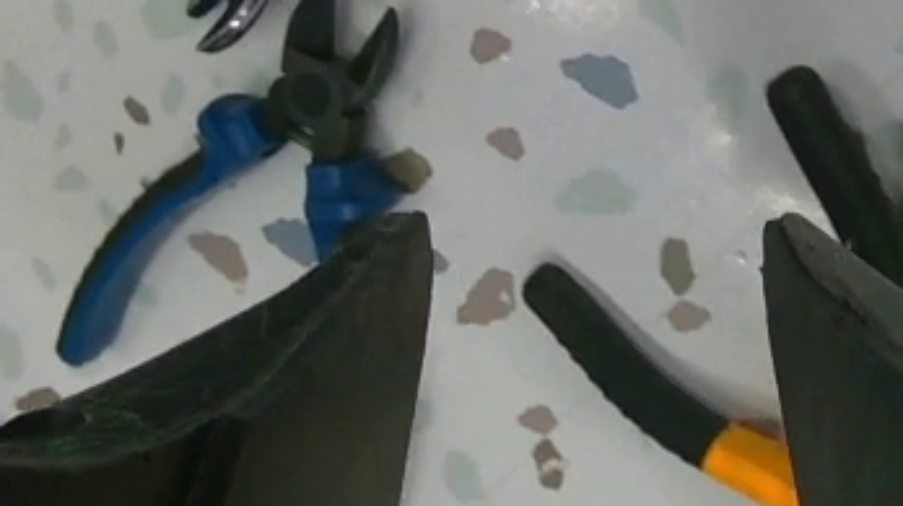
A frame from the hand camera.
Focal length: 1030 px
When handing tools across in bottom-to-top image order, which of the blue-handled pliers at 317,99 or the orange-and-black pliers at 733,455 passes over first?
The orange-and-black pliers.
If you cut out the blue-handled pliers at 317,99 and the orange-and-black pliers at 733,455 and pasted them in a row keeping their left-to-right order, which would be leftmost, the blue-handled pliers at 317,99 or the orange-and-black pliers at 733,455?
The blue-handled pliers.
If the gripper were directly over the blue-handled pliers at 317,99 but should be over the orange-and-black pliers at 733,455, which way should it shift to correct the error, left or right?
Right.
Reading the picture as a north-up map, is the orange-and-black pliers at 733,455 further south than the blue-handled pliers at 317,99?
Yes.
